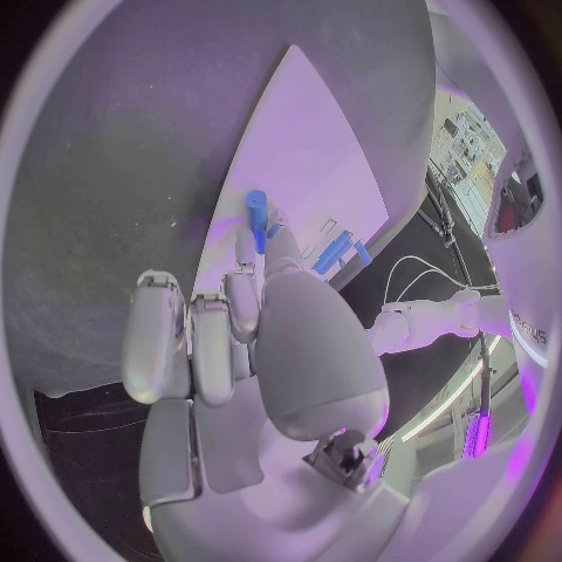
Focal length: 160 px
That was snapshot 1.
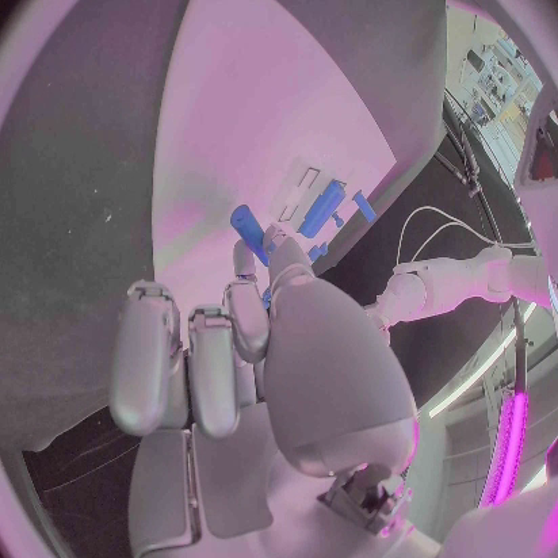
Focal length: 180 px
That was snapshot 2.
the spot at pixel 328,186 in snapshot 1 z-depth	0.138 meters
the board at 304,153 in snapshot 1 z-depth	0.099 meters
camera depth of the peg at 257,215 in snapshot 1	0.106 meters
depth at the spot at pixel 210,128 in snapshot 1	0.062 meters
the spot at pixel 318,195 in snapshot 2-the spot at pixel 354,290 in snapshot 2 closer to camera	The spot at pixel 318,195 in snapshot 2
